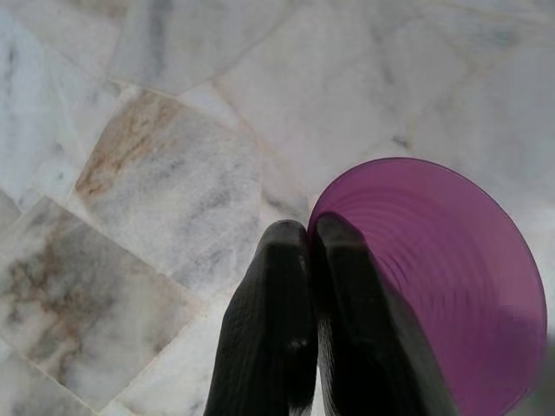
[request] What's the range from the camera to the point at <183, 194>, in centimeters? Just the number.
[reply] 71.8
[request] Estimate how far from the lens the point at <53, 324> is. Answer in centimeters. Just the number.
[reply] 74.5
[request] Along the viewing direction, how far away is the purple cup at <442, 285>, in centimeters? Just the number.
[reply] 12.4
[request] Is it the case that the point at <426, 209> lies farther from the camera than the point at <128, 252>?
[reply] No
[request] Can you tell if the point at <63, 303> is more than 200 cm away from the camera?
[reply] No
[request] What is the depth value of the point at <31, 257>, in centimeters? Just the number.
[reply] 76.7
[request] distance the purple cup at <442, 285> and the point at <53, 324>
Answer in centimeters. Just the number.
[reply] 86.1
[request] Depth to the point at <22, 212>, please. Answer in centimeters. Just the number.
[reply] 78.1
